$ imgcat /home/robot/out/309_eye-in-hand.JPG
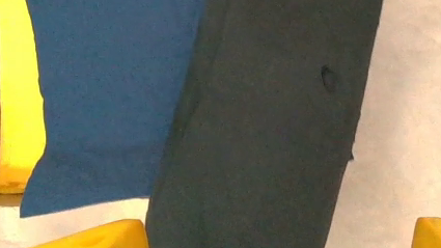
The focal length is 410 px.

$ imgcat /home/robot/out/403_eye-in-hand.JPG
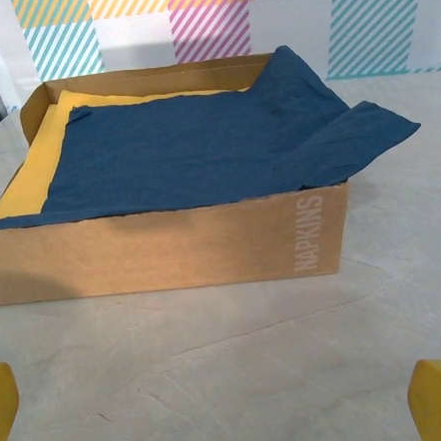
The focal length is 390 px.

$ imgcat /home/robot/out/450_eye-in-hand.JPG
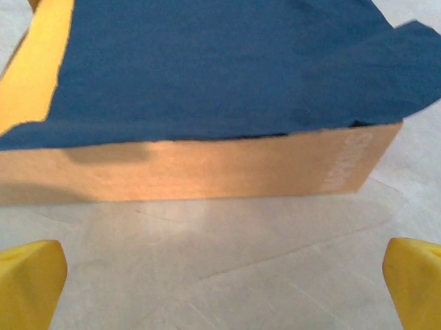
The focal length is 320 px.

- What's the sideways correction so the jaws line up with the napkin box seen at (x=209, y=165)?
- Approximately 0.6 cm to the left.
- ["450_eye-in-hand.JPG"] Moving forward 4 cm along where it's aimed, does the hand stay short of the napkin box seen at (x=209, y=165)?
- Yes.
